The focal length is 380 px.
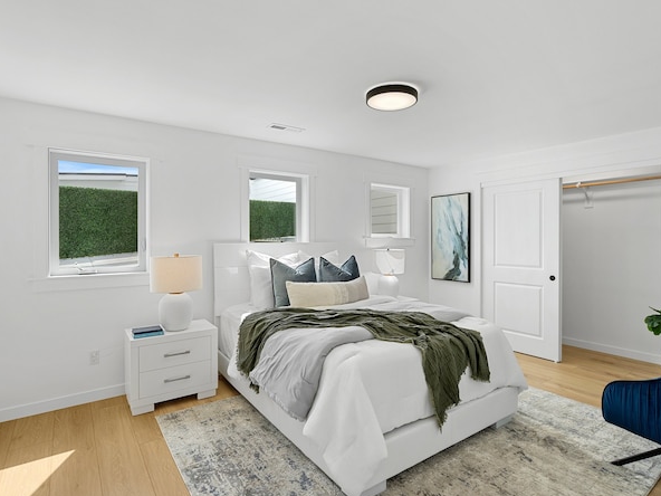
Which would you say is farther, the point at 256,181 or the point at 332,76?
the point at 256,181

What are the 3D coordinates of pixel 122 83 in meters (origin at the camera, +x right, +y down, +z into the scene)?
(-1.45, -1.15, 2.59)

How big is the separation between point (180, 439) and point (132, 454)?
11.3 inches

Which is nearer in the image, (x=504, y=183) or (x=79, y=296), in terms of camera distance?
(x=79, y=296)

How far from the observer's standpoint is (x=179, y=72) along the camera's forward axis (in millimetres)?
2422

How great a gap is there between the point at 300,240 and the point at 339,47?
8.64 feet

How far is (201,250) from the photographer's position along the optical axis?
3.71 metres

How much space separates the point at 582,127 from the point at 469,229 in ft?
6.03

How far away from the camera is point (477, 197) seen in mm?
5007

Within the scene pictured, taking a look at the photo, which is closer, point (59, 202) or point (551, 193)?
point (59, 202)

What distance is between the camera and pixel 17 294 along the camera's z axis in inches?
114

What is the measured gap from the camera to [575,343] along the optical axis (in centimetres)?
488

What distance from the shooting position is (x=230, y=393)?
331 centimetres

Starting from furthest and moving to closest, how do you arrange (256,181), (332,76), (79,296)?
(256,181)
(79,296)
(332,76)

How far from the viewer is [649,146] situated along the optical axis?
360 centimetres

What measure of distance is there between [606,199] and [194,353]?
4.87 metres

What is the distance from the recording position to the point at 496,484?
2114mm

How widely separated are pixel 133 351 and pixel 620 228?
5.24 m

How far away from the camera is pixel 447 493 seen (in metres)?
2.04

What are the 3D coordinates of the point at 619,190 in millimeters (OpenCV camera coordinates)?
(3376, -675, 4434)

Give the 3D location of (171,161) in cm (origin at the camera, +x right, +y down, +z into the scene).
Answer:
(-150, -82, 353)

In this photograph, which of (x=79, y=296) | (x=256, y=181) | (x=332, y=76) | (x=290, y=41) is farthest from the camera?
(x=256, y=181)

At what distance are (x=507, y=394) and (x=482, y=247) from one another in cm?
261
